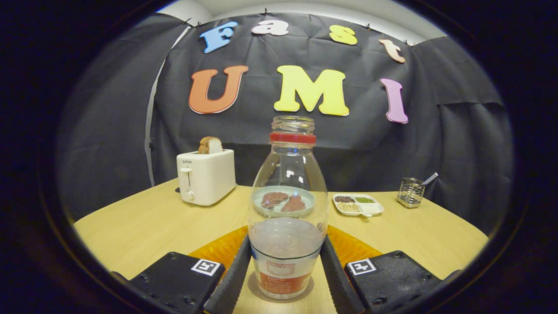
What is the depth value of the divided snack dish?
Around 409 mm.
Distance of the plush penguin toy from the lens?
No plush penguin toy in view.
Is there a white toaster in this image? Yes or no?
Yes.
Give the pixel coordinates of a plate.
(283, 201)
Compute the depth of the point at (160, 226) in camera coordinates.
Around 243 mm.
